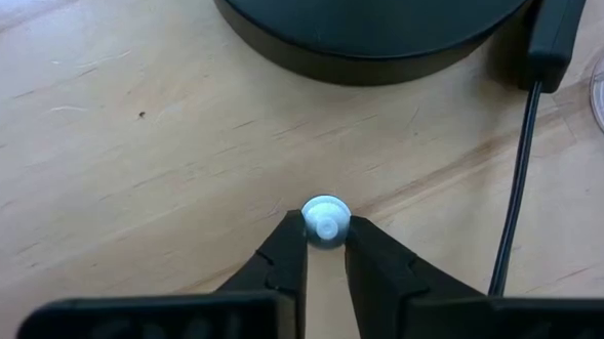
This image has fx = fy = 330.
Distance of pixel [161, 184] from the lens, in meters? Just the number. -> 0.15
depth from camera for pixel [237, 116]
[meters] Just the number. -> 0.15
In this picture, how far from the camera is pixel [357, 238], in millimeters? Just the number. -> 87
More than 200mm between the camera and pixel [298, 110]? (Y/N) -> N
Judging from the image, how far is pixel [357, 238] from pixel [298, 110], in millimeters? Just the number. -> 77
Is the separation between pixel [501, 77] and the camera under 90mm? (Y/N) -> N
